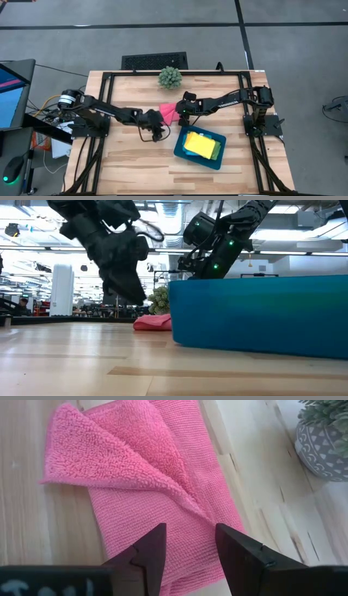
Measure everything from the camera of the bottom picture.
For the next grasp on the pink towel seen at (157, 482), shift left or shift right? left
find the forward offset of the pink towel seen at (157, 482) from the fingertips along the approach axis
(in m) ~0.022 meters
